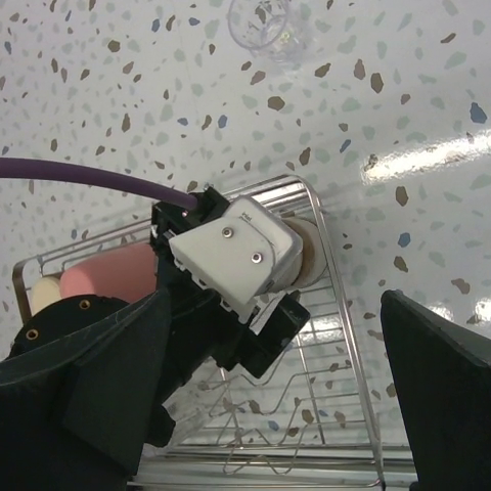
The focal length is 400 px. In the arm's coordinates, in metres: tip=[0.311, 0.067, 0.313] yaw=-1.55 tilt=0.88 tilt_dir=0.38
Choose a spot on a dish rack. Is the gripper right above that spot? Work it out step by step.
Dish rack: pixel (298, 427)
Where the gripper would land: (389, 250)
Gap right in the picture: about -0.105 m
Gap up in the picture: about -0.220 m
Picture right, in the arm's axes = (cos(yaw), sin(yaw)) = (cos(-1.55), sin(-1.55)) = (0.021, -1.000)
Picture up, in the arm's axes = (-sin(yaw), cos(yaw)) = (1.000, 0.021)
Move = gap right * picture right + gap up * picture up = -0.105 * (0.021, -1.000) + (-0.220) * (1.000, 0.021) = (-0.222, 0.100) m
Goal = tip + move = (0.311, 0.067) + (-0.222, 0.100) = (0.089, 0.167) m
Distance to move = sqrt((-0.222)^2 + 0.100^2) = 0.243 m
Lined up (within 0.02 m)? 0.243 >= 0.02, so no
